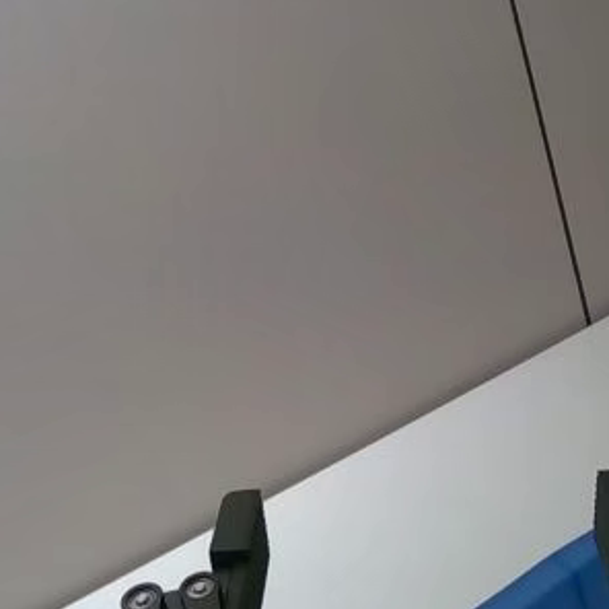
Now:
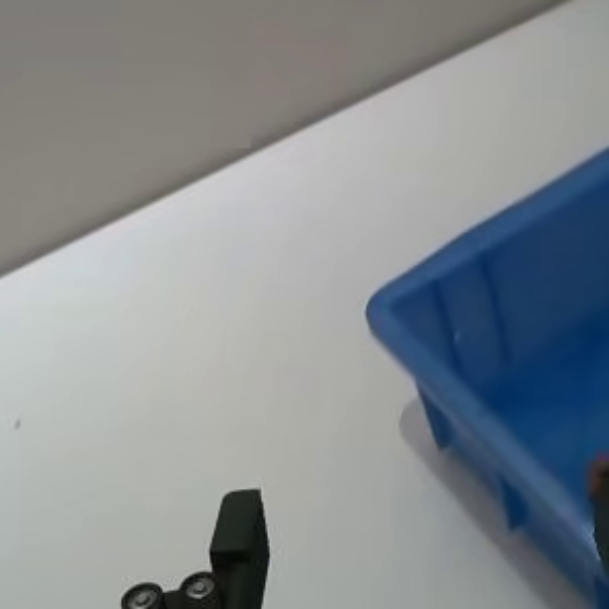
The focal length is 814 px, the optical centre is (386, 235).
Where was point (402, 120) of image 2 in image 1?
[377, 481]
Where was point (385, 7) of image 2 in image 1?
[363, 366]
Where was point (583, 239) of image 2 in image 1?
out of view
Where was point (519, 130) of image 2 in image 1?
[490, 496]
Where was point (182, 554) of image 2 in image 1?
out of view
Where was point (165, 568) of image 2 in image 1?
out of view
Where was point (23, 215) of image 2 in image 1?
out of view
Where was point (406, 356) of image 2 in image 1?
out of view
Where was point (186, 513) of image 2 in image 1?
out of view
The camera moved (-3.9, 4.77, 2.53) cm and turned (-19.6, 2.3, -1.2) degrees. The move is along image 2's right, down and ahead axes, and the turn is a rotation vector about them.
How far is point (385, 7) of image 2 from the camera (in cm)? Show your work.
In image 1: (363, 366)
Lens distortion: small
With the camera's turn undone = (363, 366) rotated by (19.6, -2.3, 1.2) degrees = (330, 84)
Shift in y = 84 - 7 = 77 px
Pixels from centre = 84 - 235 = -151 px
Depth = (focal length * move down - pixels from centre * move ahead) / shift = (814 * 4.77 - (-151) * 2.53) / 77 = (3882.78 - (-382.03)) / 77 = 4264.81 / 77 = 55.4 cm
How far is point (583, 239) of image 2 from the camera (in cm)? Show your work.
In image 1: out of view, so can't triangulate
Depth ~ 32.6 cm
